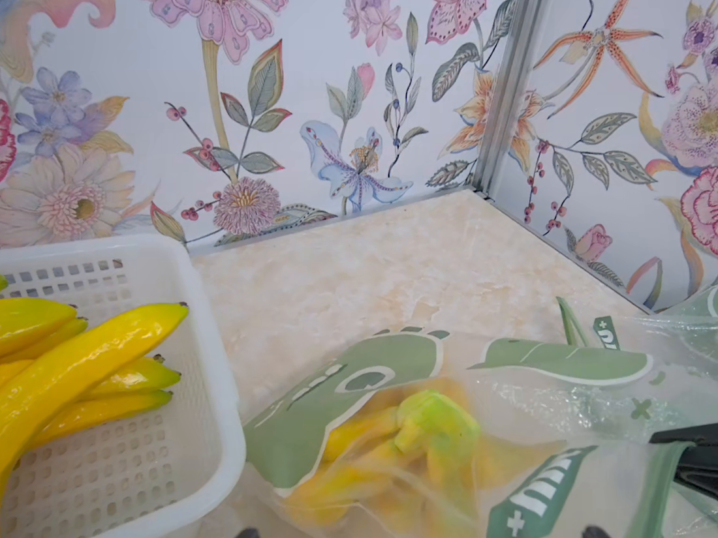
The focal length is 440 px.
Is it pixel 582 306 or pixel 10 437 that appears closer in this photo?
pixel 10 437

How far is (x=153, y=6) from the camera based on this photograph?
18.39 inches

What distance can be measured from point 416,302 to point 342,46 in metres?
0.317

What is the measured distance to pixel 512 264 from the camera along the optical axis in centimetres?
63.4

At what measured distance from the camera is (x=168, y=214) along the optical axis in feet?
1.895

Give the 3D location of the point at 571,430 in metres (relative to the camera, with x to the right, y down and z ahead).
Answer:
(0.101, 0.072, 0.191)

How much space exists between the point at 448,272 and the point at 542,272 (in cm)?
14.9

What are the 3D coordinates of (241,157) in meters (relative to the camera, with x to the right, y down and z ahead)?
(-0.141, -0.128, 0.591)

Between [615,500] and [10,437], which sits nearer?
[615,500]

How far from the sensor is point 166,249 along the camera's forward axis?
0.410 m

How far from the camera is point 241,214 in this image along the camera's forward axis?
63.0 cm

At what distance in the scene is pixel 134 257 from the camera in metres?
0.416

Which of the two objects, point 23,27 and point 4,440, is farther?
point 23,27

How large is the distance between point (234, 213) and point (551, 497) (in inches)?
21.39

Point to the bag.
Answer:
[480,411]

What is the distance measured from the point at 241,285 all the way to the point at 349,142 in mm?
259

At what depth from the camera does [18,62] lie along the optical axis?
1.442 feet

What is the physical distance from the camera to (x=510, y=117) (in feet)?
2.582
